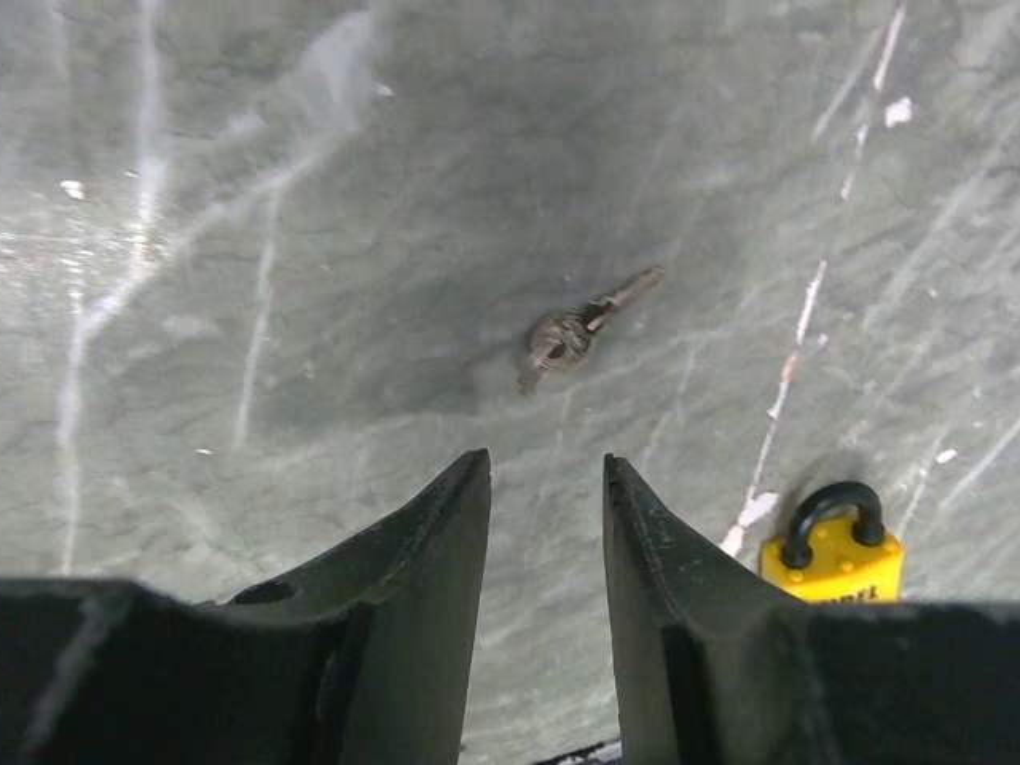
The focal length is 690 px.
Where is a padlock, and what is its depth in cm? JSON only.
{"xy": [835, 558], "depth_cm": 23.0}
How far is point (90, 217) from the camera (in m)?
0.113
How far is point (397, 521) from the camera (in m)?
0.103
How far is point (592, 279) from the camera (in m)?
0.154
